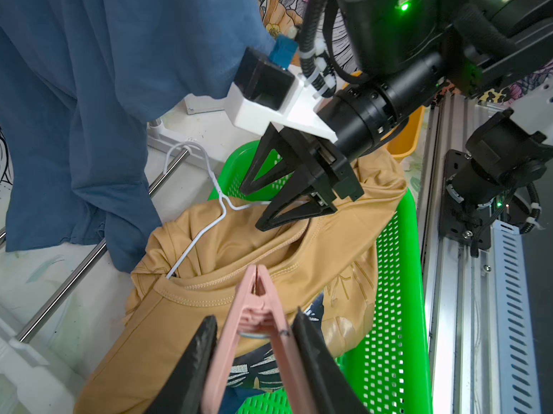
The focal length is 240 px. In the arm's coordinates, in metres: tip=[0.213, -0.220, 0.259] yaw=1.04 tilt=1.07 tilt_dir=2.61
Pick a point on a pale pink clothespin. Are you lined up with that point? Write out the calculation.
Pale pink clothespin: pixel (256, 314)
Going straight down, the gripper lands at: (258, 329)
Gap right in the image ≈ -0.001 m
Gap up in the image ≈ 0.003 m
Image right, in the arm's axes = (cos(yaw), sin(yaw)) = (cos(1.04), sin(1.04)) = (0.506, 0.862)
Image up, in the arm's axes = (-sin(yaw), cos(yaw)) = (-0.862, 0.506)
Move = gap right * image right + gap up * image up = -0.001 * (0.506, 0.862) + 0.003 * (-0.862, 0.506) = (-0.003, 0.001) m
New position = tip + move = (0.213, -0.220) + (-0.003, 0.001) = (0.210, -0.219) m
Distance to move = sqrt((-0.003)^2 + 0.001^2) = 0.003 m
Lined up (within 0.02 m)? 0.003 < 0.02, so yes
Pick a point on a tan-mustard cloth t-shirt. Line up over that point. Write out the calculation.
Tan-mustard cloth t-shirt: pixel (318, 255)
Going straight down, the gripper lands at: (258, 329)
Gap right in the image ≈ 0.068 m
Gap up in the image ≈ 0.089 m
Image right, in the arm's axes = (cos(yaw), sin(yaw)) = (cos(1.04), sin(1.04)) = (0.506, 0.862)
Image up, in the arm's axes = (-sin(yaw), cos(yaw)) = (-0.862, 0.506)
Move = gap right * image right + gap up * image up = 0.068 * (0.506, 0.862) + 0.089 * (-0.862, 0.506) = (-0.042, 0.104) m
New position = tip + move = (0.213, -0.220) + (-0.042, 0.104) = (0.171, -0.116) m
Distance to move = sqrt((-0.042)^2 + 0.104^2) = 0.112 m
Lined up already (within 0.02 m)? 0.112 >= 0.02, so no
